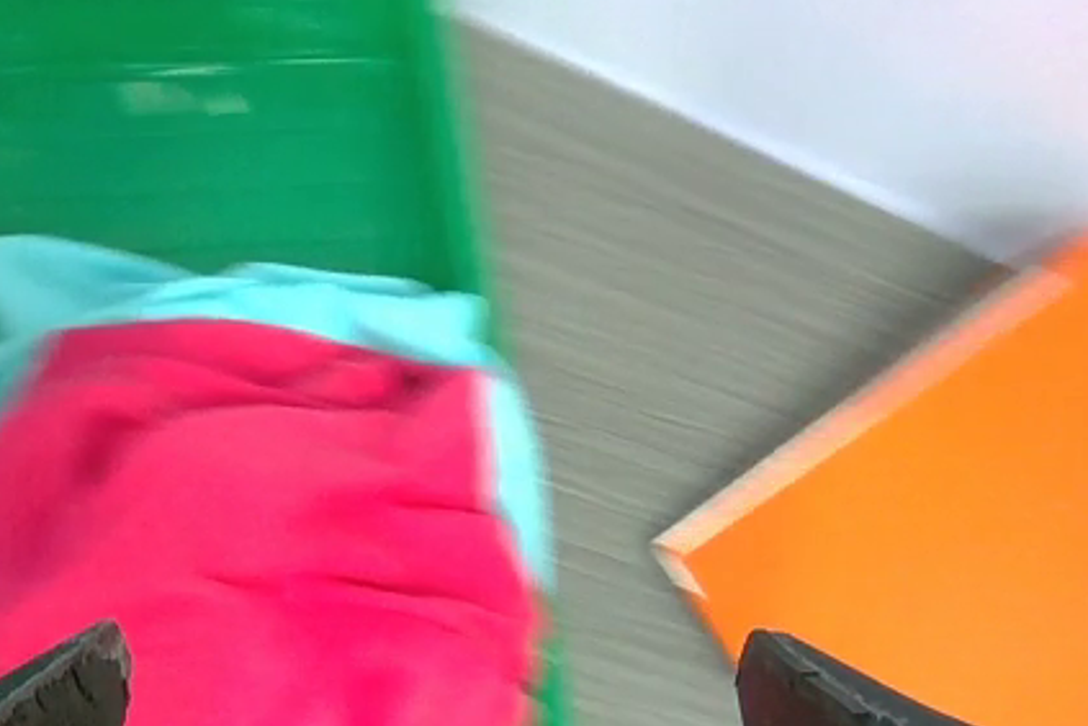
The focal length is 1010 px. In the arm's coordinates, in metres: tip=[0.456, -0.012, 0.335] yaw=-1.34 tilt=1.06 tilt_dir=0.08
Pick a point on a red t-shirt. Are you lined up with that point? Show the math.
Red t-shirt: at (235, 572)
Where the gripper would land if lowered straight down: (297, 665)
Offset right in the image ≈ -0.022 m
Offset up in the image ≈ 0.029 m
Image right, in the arm's axes = (cos(yaw), sin(yaw)) = (cos(-1.34), sin(-1.34)) = (0.229, -0.973)
Image up, in the arm's axes = (-sin(yaw), cos(yaw)) = (0.973, 0.229)
Move = offset right · image right + offset up · image up = -0.022 · (0.229, -0.973) + 0.029 · (0.973, 0.229) = (0.023, 0.028) m
Goal = tip + move = (0.456, -0.012) + (0.023, 0.028) = (0.479, 0.016) m
Distance to move = √(0.023² + 0.028²) = 0.036 m
Lined up (within 0.02 m)? 0.036 ≥ 0.02, so no
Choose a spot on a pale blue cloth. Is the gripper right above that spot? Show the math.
Pale blue cloth: at (29, 294)
Where the gripper would land if lowered straight down: (297, 665)
Offset right in the image ≈ -0.104 m
Offset up in the image ≈ 0.152 m
Image right, in the arm's axes = (cos(yaw), sin(yaw)) = (cos(-1.34), sin(-1.34)) = (0.229, -0.973)
Image up, in the arm's axes = (-sin(yaw), cos(yaw)) = (0.973, 0.229)
Move = offset right · image right + offset up · image up = -0.104 · (0.229, -0.973) + 0.152 · (0.973, 0.229) = (0.124, 0.136) m
Goal = tip + move = (0.456, -0.012) + (0.124, 0.136) = (0.580, 0.124) m
Distance to move = √(0.124² + 0.136²) = 0.184 m
Lined up (within 0.02 m)? 0.184 ≥ 0.02, so no
